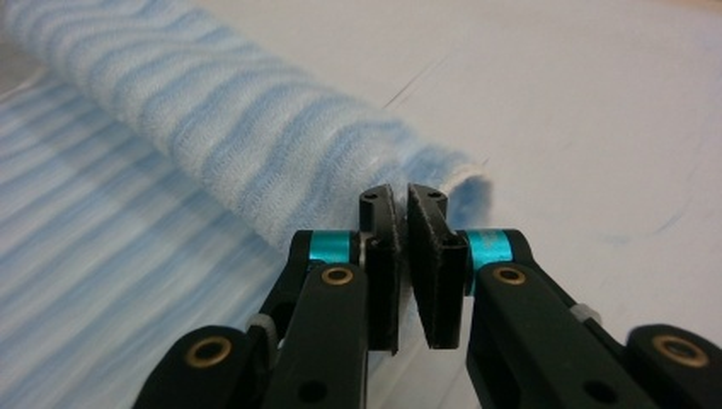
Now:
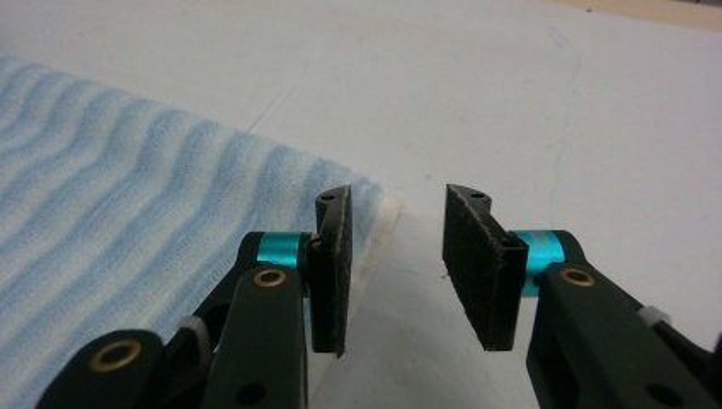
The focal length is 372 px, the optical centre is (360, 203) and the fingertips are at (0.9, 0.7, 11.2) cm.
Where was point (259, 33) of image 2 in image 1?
[410, 12]
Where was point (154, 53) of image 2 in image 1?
[317, 20]
